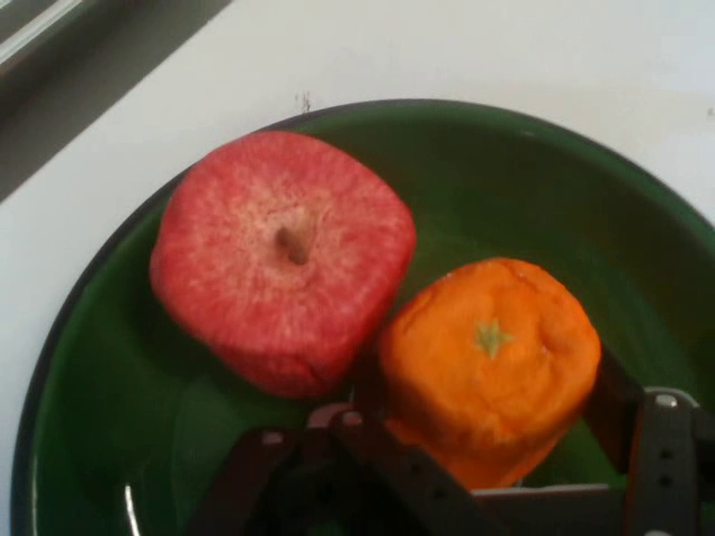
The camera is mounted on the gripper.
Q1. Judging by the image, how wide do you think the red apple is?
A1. 0.066 metres.

